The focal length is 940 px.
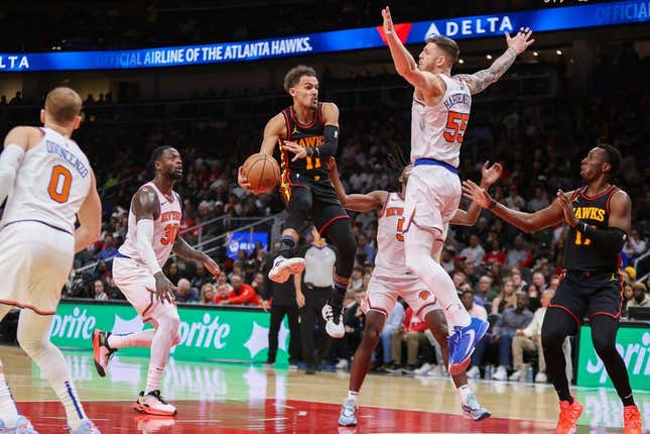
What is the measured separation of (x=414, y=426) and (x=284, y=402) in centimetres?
204

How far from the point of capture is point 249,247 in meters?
21.8

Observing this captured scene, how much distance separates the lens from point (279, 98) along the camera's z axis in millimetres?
27922

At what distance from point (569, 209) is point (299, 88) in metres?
2.49

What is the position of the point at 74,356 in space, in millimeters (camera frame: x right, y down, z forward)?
(-4163, 2316, 15625)

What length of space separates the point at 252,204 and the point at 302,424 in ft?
50.5

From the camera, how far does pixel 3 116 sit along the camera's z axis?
1265 inches

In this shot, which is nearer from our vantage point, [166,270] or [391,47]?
[391,47]

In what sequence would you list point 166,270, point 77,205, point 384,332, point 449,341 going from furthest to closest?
point 166,270, point 384,332, point 449,341, point 77,205

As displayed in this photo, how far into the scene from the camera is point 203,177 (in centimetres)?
2644

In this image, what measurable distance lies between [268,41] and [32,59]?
897cm

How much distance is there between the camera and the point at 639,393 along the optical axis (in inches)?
496

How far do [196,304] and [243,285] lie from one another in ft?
2.95

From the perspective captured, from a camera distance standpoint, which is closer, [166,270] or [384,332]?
[384,332]

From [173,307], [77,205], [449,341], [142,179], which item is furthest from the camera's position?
[142,179]

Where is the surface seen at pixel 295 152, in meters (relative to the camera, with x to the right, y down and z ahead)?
(-0.24, -0.53, 7.76)

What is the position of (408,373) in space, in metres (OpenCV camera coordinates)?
(1.31, 2.46, 14.77)

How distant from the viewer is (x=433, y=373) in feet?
48.0

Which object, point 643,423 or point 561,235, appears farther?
point 561,235

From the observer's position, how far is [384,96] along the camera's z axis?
25.6 m

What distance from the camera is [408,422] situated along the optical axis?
823 centimetres

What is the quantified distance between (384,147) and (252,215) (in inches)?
150

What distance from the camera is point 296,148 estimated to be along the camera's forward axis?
301 inches
